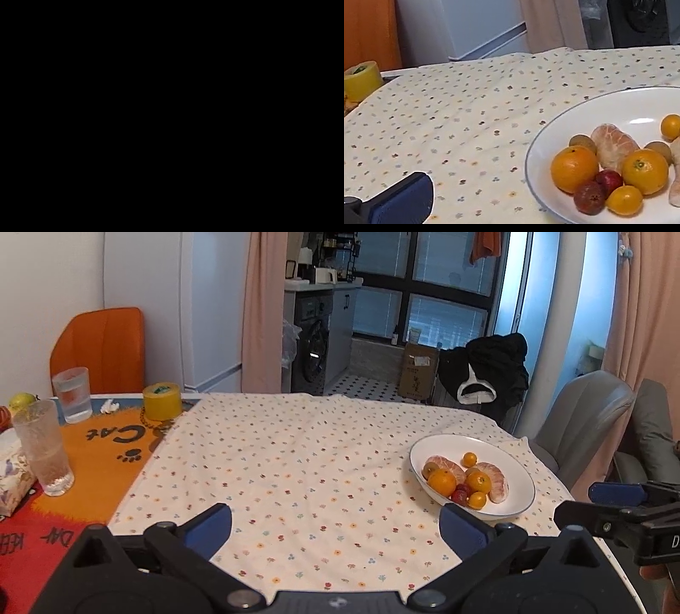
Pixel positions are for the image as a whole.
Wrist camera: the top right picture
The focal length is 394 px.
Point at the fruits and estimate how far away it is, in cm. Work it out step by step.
Location: (635, 164)
Endpoints: (634, 187), (659, 152)
Span in pixels = √((659 - 634)² + (187 - 152)²) = 43 px
True span ≈ 3.5 cm
Distance = focal length × true span / span in pixels = 394 × 3.5 / 43 = 32.1 cm
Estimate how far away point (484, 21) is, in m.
1.281
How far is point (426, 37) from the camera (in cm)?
124.1
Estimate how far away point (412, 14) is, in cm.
123.3
